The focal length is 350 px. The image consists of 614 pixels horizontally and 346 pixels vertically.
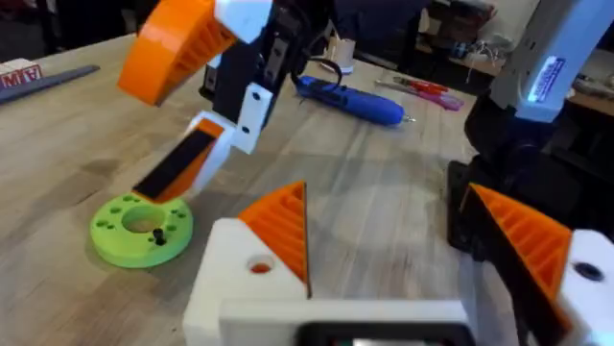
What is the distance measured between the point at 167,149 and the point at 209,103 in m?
0.152

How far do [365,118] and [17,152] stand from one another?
50.5 cm

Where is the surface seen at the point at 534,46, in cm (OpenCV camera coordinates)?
(23.6, -13.3, 35.8)

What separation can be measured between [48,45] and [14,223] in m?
2.645

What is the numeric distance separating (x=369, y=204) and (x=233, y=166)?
0.183 metres

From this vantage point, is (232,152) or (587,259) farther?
(232,152)

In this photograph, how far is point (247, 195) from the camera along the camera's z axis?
1.364 ft

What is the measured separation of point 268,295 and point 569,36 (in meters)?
0.387

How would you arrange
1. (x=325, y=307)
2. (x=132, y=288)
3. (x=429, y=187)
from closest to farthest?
(x=325, y=307) → (x=132, y=288) → (x=429, y=187)

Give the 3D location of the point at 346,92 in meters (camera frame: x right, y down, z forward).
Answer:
(0.076, -0.150, 0.628)

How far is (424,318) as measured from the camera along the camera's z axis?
8.3 cm

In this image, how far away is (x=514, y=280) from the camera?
12.1 cm

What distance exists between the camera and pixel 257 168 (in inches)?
18.24

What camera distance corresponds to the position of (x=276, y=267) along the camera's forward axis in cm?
10.8

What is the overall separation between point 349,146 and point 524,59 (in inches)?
10.19

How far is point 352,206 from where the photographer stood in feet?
1.442

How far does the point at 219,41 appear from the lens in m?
0.196

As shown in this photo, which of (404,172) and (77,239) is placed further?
(404,172)

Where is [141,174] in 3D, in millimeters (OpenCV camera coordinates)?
(-191, -3, 409)

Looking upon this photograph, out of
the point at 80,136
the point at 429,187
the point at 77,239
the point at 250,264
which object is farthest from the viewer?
the point at 429,187

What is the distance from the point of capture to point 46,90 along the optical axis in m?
0.515

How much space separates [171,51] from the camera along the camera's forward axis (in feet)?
0.534

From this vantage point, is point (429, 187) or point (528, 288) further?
point (429, 187)
